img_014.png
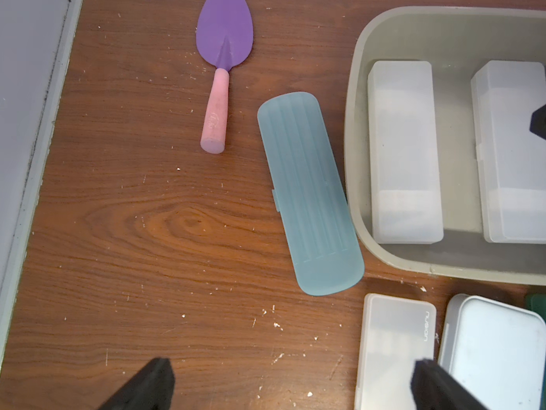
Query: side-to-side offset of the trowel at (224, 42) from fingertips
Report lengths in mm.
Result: Left 88 mm
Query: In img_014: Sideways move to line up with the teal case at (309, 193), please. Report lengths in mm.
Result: Right 20 mm
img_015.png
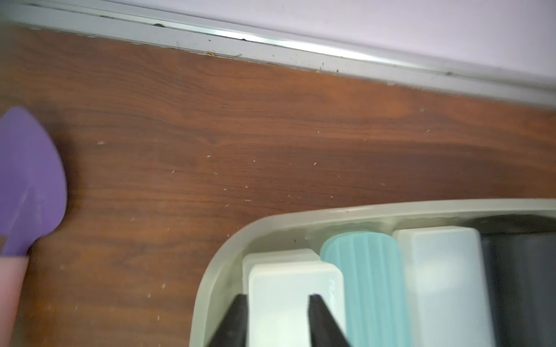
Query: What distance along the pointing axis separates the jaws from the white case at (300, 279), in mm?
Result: 37 mm
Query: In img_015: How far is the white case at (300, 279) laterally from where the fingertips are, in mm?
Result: Right 17 mm
